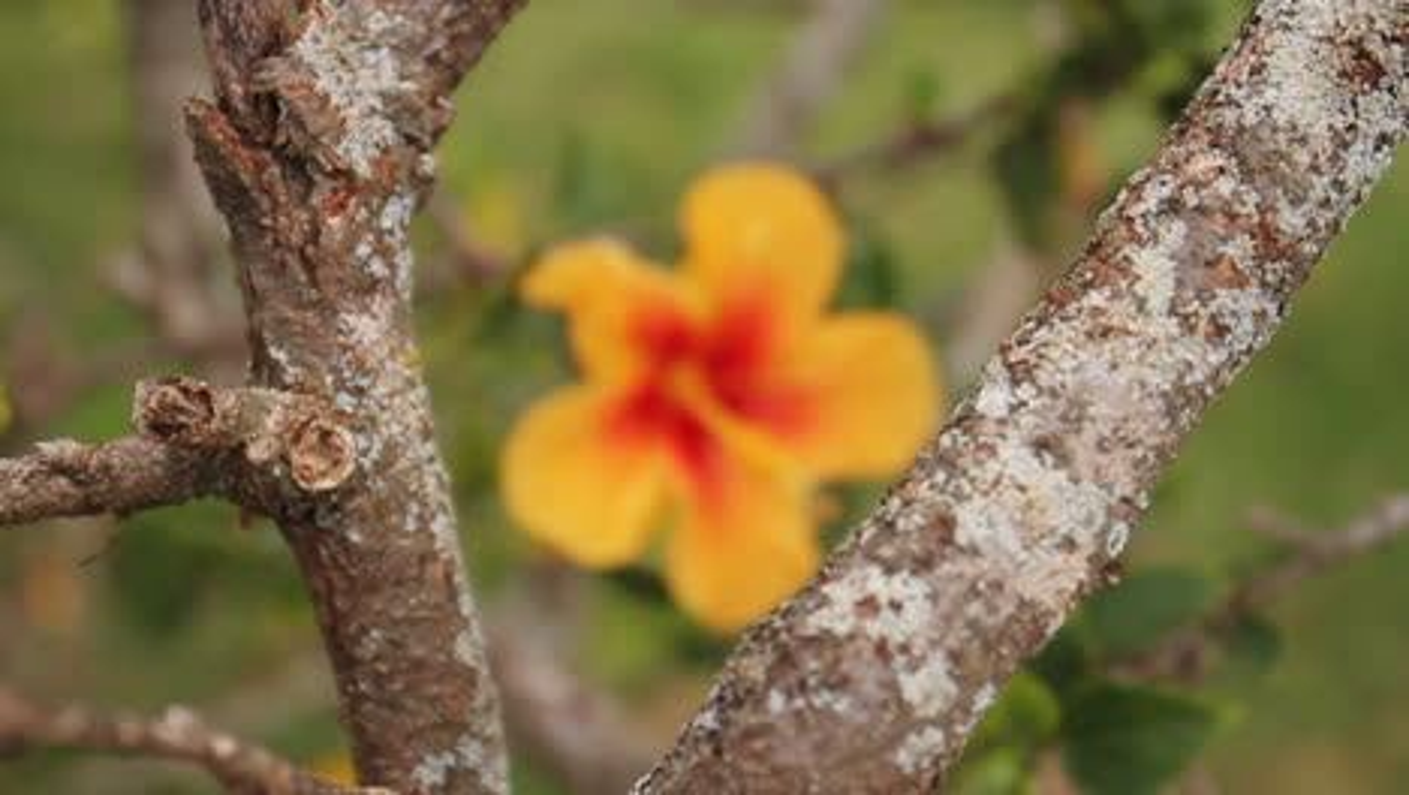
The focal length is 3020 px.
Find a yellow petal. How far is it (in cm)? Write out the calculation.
Pixel: (582, 480)
Edge pixels: (534, 405), (633, 555)
Apparent size = √((633 - 534)² + (555 - 405)²) = 180 px
Physical size ≈ 3.9 cm
Distance from the camera = focal length × physical size / apparent size = 3020 × 3.9 / 180 = 65.4 cm
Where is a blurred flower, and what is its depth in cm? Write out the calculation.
Pixel: (715, 395)
Edge pixels: (606, 564), (829, 209)
Apparent size = √((829 - 606)² + (564 - 209)²) = 419 px
Physical size ≈ 9.3 cm
Distance from the camera = focal length × physical size / apparent size = 3020 × 9.3 / 419 = 67.0 cm
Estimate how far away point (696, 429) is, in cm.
68.3
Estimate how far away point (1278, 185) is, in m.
0.435
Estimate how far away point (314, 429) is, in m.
0.437
